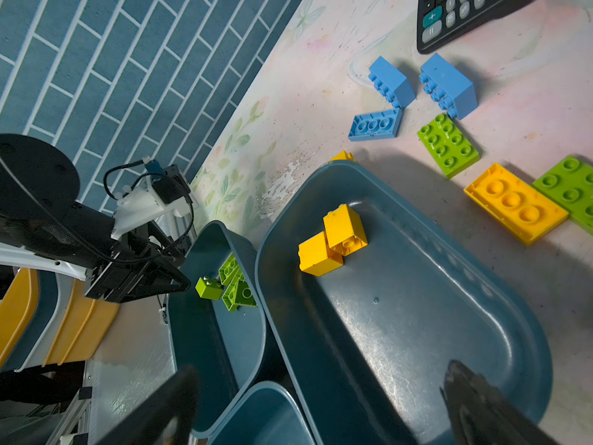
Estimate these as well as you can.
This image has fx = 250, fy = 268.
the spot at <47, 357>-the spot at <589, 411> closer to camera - The spot at <589, 411>
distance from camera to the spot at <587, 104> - 0.184 metres
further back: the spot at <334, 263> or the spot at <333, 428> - The spot at <334, 263>
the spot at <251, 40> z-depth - 0.649 metres
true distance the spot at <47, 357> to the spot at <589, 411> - 1.001 metres
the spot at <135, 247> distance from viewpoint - 0.289 metres
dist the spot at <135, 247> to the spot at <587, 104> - 0.436 metres
